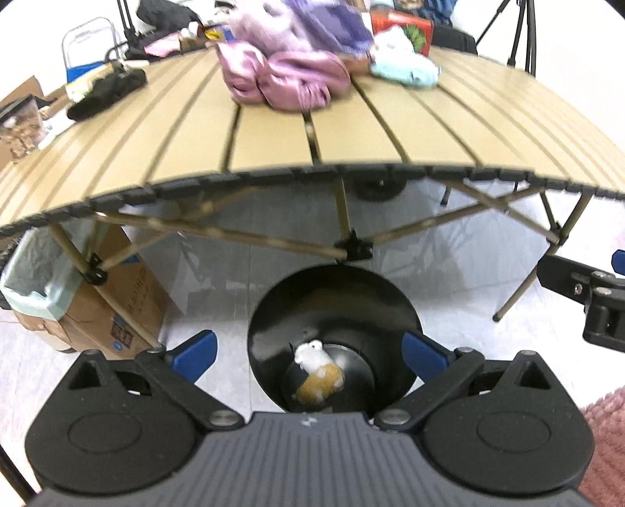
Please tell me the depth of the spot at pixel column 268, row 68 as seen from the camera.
19.8 centimetres.

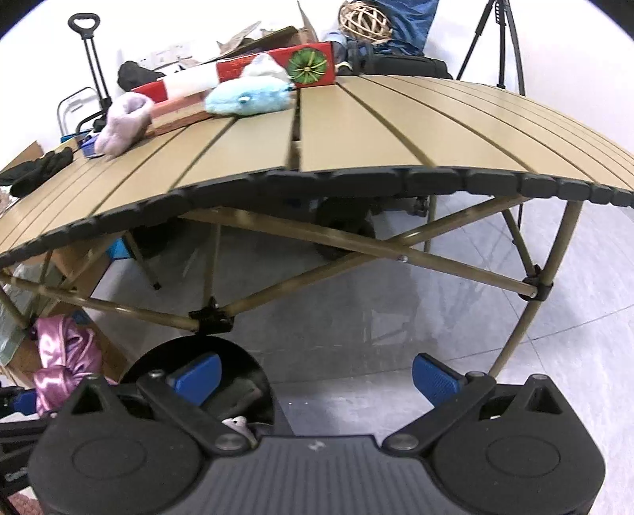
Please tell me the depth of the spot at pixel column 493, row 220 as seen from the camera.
93.1 centimetres.

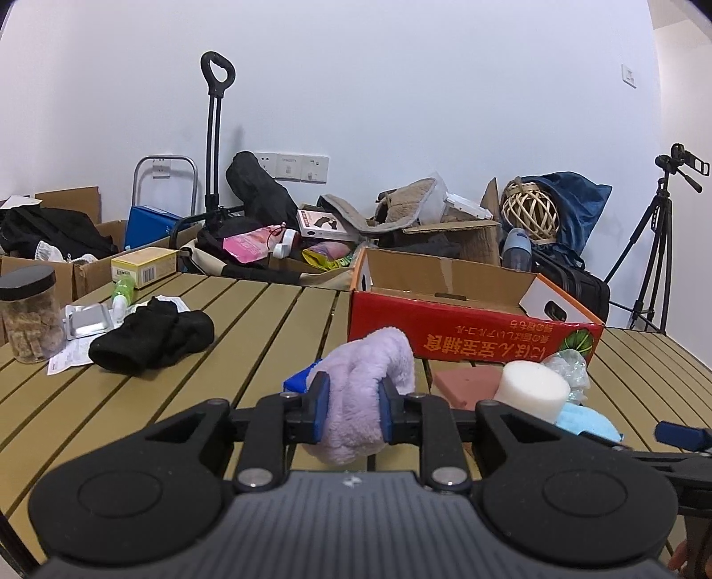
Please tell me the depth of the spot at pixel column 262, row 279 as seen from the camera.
60.6 centimetres.

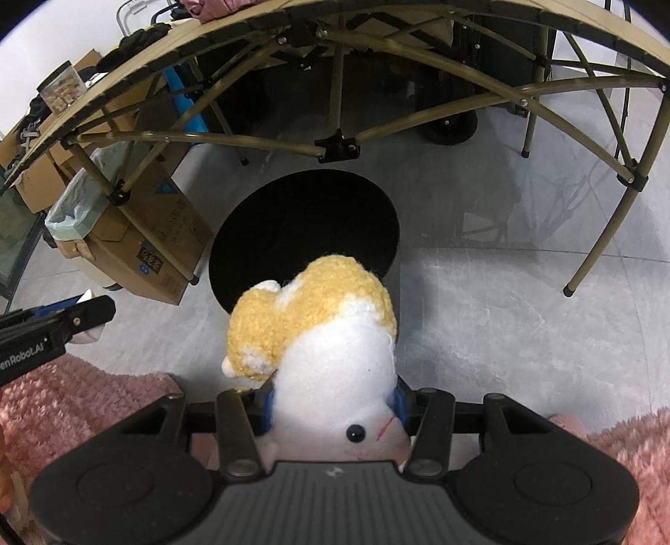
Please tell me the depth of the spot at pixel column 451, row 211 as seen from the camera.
63.6 centimetres.

